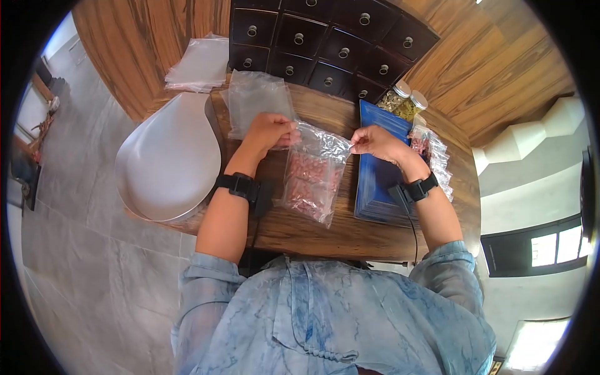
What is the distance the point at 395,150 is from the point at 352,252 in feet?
0.73

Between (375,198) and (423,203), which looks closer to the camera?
(423,203)

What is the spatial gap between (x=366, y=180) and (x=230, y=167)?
27.9 cm

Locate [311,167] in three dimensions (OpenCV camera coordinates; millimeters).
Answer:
(19, -52, 372)

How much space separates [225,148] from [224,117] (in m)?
0.08

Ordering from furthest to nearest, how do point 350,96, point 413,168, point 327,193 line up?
point 350,96, point 327,193, point 413,168

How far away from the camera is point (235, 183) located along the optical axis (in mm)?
287

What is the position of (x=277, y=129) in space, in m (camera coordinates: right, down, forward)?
(-0.044, -0.119, 0.336)

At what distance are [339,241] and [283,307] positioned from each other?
21.2cm

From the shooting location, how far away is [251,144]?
30.1cm

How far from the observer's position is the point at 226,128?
1.211 feet

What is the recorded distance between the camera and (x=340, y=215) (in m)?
0.40

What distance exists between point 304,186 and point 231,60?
0.36m

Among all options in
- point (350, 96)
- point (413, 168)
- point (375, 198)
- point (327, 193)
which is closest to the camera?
point (413, 168)

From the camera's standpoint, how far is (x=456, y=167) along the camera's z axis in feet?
1.77

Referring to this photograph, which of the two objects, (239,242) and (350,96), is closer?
(239,242)

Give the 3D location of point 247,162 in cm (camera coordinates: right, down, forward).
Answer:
(-8.7, -5.1, 30.0)

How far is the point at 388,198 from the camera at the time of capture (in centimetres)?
42.1

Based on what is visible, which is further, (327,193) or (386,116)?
(386,116)

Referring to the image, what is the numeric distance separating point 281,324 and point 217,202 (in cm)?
20.0

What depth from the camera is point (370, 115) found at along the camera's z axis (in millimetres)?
450

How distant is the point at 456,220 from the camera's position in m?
0.27

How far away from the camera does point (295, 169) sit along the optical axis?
36.3cm
